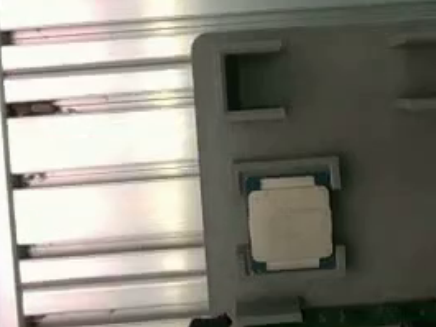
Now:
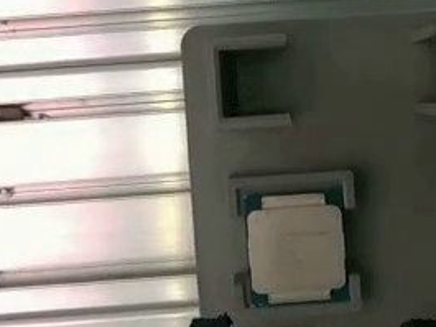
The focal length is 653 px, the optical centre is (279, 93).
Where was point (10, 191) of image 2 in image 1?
[43, 175]
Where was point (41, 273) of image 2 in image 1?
[70, 246]
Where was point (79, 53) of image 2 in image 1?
[103, 56]
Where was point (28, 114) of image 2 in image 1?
[59, 109]
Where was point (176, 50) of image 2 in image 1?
[187, 53]
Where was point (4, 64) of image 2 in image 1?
[38, 66]
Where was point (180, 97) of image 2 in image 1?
[190, 94]
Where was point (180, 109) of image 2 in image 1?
[190, 104]
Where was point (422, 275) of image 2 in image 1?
[398, 247]
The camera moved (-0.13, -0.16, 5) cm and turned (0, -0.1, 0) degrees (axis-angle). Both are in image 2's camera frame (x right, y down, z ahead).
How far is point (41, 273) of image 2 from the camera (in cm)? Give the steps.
In image 1: (70, 246)
Lens distortion: small
Without the rotation = (70, 246) rotated by (0, 0.1, 0) degrees = (71, 246)
Shift in x = 71 - 41 = 30 px
Pixels from centre = 71 - 279 = -208 px
Depth = (focal length * move right - pixels from centre * move ahead) / shift = (653 * (-0.13) - (-208) * 5) / 30 = (-84.89 - (-1040)) / 30 = 955.11 / 30 = 31.8 cm
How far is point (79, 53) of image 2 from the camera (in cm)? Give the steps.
In image 1: (103, 56)
Lens distortion: small
Without the rotation = (103, 56) rotated by (0, 0.1, 0) degrees = (104, 56)
Shift in x = 104 - 79 = 25 px
Pixels from centre = 104 - 279 = -175 px
Depth = (focal length * move right - pixels from centre * move ahead) / shift = (653 * (-0.13) - (-175) * 5) / 25 = (-84.89 - (-875)) / 25 = 790.11 / 25 = 31.6 cm
